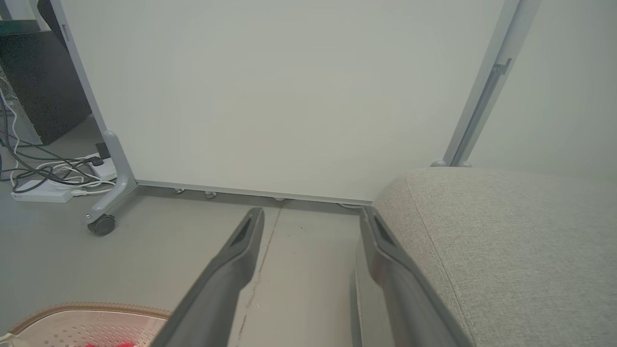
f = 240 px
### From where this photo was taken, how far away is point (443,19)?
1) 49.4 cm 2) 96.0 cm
1

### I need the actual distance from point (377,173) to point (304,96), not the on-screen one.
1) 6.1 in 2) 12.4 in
2

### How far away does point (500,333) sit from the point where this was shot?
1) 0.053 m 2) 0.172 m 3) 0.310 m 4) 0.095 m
2

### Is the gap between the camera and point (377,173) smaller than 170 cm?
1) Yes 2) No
1

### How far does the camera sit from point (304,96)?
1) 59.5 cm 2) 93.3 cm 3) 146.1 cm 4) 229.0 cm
1

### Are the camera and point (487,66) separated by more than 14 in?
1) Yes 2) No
1

